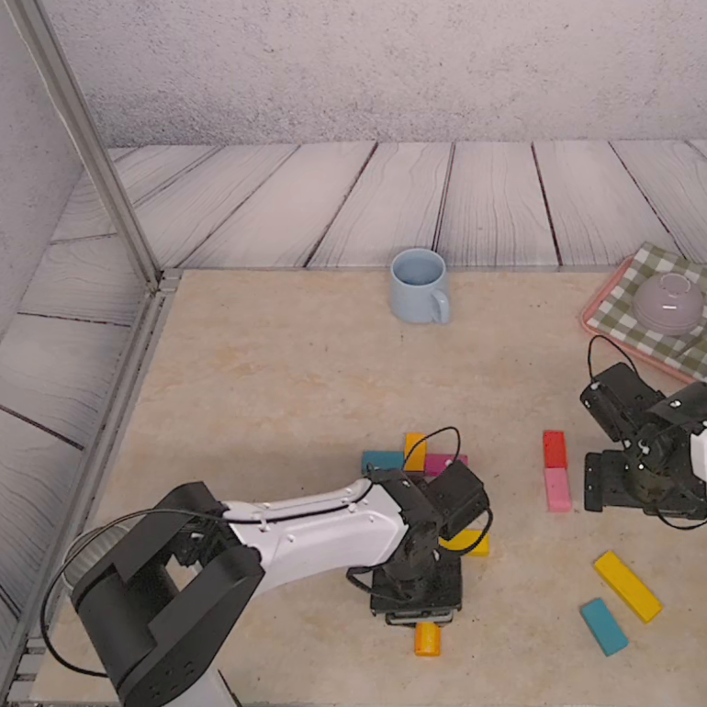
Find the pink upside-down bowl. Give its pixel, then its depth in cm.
(668, 304), 112.8 cm
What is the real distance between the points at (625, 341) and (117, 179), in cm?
85.5
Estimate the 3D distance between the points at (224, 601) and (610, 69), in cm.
85.9
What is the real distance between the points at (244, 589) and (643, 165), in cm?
90.6
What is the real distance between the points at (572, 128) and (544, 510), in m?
0.571
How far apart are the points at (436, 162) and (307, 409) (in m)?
0.439
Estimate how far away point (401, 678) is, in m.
0.813
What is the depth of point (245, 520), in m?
0.502
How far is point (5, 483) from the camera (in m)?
0.860
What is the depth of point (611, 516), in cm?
94.2
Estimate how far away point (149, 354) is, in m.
1.143
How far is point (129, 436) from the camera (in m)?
1.030
